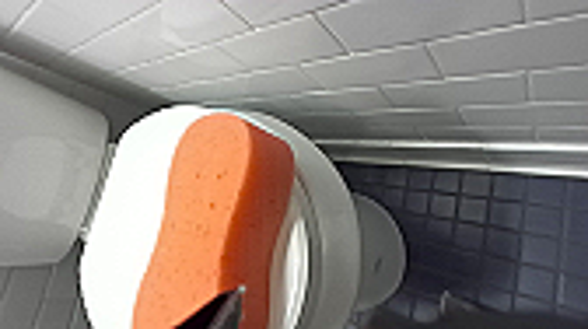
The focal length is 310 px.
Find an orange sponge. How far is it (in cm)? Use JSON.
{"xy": [232, 173], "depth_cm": 25.0}
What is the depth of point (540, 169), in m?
0.526
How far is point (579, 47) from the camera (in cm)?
25.7
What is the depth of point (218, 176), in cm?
26.0
